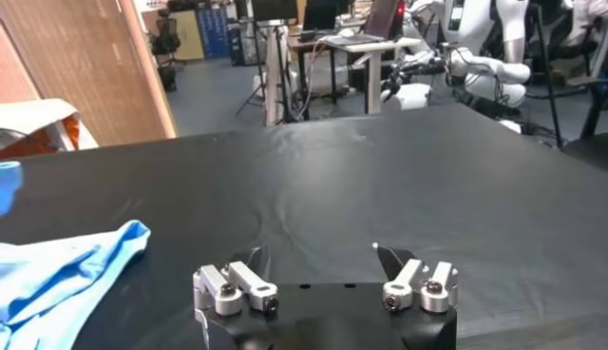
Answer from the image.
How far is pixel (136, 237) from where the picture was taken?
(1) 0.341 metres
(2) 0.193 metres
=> 1
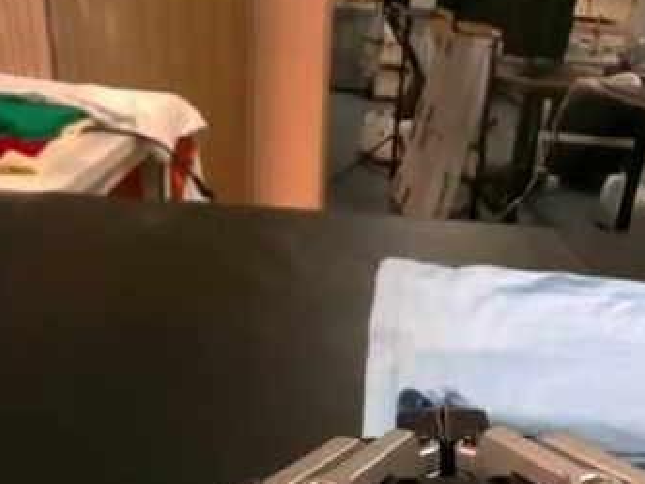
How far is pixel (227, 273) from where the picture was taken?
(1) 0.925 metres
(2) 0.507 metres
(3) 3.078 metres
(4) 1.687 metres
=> 2
